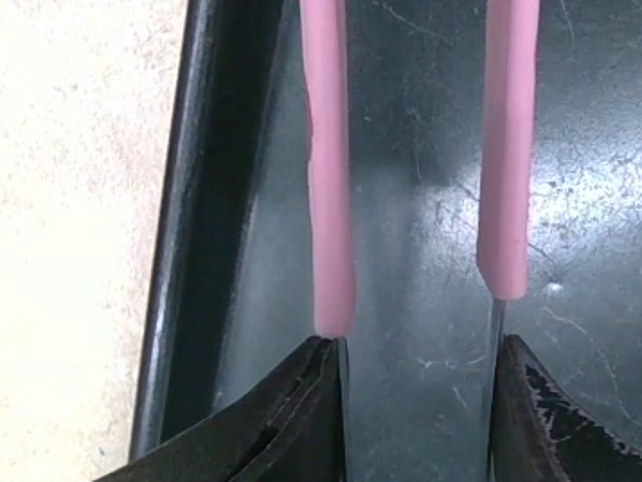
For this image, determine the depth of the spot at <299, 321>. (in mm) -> Close to 198 mm.
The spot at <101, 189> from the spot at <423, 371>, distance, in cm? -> Roughly 9.1 cm.
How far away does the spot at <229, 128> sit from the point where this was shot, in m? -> Around 0.163 m.
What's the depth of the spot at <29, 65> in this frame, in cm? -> Looks like 17.5 cm.
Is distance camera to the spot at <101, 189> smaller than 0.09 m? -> No
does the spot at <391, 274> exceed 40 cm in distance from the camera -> No
